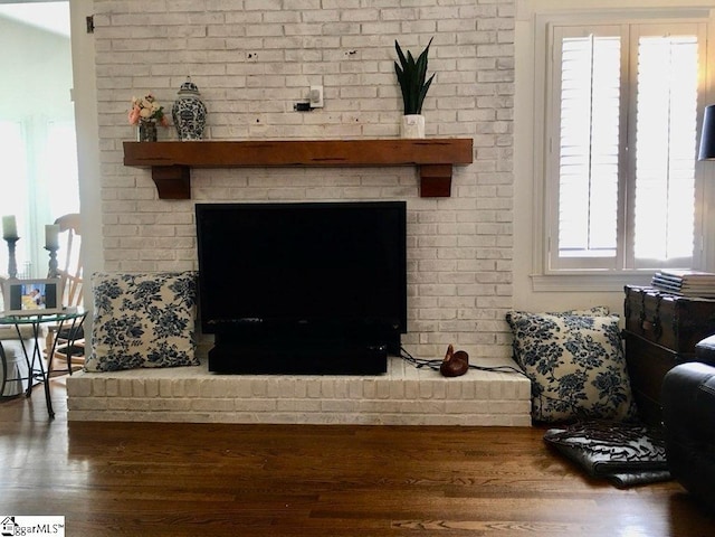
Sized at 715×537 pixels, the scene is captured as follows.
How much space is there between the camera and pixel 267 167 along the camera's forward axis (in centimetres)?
333

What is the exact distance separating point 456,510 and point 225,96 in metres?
2.50

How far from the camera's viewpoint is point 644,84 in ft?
10.6

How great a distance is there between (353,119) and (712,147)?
1.86 metres

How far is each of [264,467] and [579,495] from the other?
128cm

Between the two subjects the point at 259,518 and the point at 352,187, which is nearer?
the point at 259,518

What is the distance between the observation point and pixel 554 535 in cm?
193

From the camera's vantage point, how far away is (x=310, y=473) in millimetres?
2404

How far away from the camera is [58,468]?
2482mm

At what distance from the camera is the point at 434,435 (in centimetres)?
285

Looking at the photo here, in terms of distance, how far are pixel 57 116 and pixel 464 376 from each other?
452cm

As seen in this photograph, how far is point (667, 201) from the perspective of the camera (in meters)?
3.29

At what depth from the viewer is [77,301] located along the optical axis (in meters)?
4.74

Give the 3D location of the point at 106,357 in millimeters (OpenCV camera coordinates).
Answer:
(-1370, 485, 3141)

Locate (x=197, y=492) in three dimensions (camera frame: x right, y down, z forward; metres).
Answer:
(-0.63, 0.87, 2.24)

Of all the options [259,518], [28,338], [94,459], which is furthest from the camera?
[28,338]

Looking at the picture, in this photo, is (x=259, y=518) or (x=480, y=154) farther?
(x=480, y=154)

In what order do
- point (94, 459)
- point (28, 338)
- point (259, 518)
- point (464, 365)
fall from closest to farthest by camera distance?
1. point (259, 518)
2. point (94, 459)
3. point (464, 365)
4. point (28, 338)

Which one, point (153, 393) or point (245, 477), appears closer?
point (245, 477)

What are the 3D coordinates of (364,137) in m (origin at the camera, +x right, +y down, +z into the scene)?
(0.04, -0.75, 3.30)

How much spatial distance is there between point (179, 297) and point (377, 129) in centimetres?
147

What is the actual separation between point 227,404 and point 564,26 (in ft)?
9.18

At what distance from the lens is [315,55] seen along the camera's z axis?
3275 millimetres
